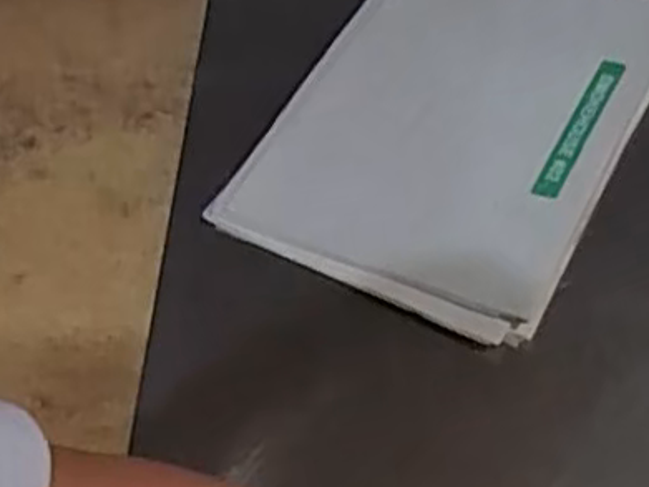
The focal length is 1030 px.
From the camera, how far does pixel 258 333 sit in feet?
2.095

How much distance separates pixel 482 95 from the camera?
2.487ft

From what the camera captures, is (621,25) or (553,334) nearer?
(553,334)

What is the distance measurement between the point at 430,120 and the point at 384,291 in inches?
6.69

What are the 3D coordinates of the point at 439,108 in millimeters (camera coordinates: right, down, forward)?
(85, -99, 758)

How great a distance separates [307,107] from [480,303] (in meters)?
0.226

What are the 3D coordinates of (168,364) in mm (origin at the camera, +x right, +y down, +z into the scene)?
(-92, 73, 631)

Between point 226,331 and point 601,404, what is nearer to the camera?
point 601,404

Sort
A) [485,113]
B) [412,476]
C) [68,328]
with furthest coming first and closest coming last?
[68,328] > [485,113] > [412,476]

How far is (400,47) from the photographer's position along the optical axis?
79.7 centimetres

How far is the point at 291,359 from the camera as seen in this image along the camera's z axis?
0.627 metres

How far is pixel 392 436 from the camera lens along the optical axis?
58.7 cm

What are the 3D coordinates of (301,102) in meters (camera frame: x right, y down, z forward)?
(-0.016, -0.105, 0.776)

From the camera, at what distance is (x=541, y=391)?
59.8 cm

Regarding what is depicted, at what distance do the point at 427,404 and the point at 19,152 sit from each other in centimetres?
172.0

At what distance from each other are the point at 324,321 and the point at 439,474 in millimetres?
127

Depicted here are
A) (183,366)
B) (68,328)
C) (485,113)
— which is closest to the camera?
(183,366)

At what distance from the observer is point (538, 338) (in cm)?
62.2

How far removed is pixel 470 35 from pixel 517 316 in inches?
10.52

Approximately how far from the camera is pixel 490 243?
0.679m

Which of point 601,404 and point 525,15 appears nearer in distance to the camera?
point 601,404

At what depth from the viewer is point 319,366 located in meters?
0.623

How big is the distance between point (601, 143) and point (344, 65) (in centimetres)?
20.8
